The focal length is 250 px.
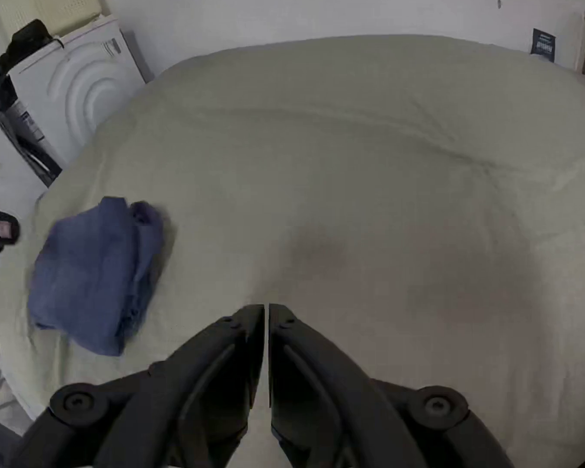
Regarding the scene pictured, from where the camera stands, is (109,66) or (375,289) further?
(109,66)

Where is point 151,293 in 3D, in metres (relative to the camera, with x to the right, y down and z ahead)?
(-0.137, 0.063, 0.215)

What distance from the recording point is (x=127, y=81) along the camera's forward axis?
706mm

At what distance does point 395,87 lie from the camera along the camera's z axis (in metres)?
0.360

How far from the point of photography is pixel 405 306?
0.581 ft

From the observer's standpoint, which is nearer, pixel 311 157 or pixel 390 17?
pixel 311 157

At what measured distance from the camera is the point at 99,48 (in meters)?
0.520

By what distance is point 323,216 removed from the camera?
235 millimetres

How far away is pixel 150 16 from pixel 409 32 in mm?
1077

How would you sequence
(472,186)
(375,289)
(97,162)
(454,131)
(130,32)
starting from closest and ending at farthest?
1. (375,289)
2. (472,186)
3. (454,131)
4. (97,162)
5. (130,32)

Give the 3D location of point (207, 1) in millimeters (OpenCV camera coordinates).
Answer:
(-305, -886, 610)

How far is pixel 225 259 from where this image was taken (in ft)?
0.735

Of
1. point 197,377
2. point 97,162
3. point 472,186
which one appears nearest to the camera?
point 197,377

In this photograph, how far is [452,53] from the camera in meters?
0.468

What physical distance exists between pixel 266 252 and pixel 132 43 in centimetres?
124.9

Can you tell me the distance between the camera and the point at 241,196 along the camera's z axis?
26.6 cm

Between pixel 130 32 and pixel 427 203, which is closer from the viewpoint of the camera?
pixel 427 203

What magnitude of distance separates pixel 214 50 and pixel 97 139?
648 mm

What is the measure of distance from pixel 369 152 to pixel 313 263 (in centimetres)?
15.4

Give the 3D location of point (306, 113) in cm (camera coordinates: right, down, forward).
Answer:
(2.4, -18.1, 34.2)

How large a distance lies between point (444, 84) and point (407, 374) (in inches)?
18.57

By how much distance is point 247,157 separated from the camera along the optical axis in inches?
11.95

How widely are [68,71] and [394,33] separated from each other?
1.167 m
